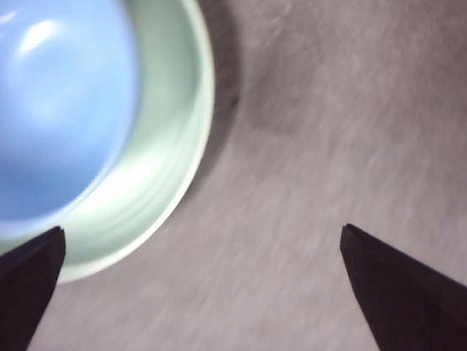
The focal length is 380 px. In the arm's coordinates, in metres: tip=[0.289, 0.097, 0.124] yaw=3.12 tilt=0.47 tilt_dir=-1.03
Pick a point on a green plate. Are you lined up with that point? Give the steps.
Green plate: at (139, 194)
Spot straight below the gripper: (247, 202)
Offset right in the image ≈ -0.062 m
Offset up in the image ≈ 0.003 m
Image right, in the arm's axes = (cos(yaw), sin(yaw)) = (cos(3.12), sin(3.12)) = (-1.000, 0.022)
Image up, in the arm's axes = (-sin(yaw), cos(yaw)) = (-0.022, -1.000)
Move = offset right * image right + offset up * image up = -0.062 * (-1.000, 0.022) + 0.003 * (-0.022, -1.000) = (0.062, -0.004) m
Target = tip + move = (0.289, 0.097) + (0.062, -0.004) = (0.351, 0.093) m
Distance to move = sqrt(0.062^2 + (-0.004)^2) = 0.062 m
Lined up (within 0.02 m)? 0.062 >= 0.02, so no
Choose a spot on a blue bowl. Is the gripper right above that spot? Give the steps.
Blue bowl: at (31, 72)
Spot straight below the gripper: (247, 202)
Offset right in the image ≈ -0.134 m
Offset up in the image ≈ 0.076 m
Image right, in the arm's axes = (cos(yaw), sin(yaw)) = (cos(3.12), sin(3.12)) = (-1.000, 0.022)
Image up, in the arm's axes = (-sin(yaw), cos(yaw)) = (-0.022, -1.000)
Move = offset right * image right + offset up * image up = -0.134 * (-1.000, 0.022) + 0.076 * (-0.022, -1.000) = (0.132, -0.079) m
Target = tip + move = (0.289, 0.097) + (0.132, -0.079) = (0.421, 0.018) m
Distance to move = sqrt(0.132^2 + (-0.079)^2) = 0.154 m
Lined up (within 0.02 m)? 0.154 >= 0.02, so no
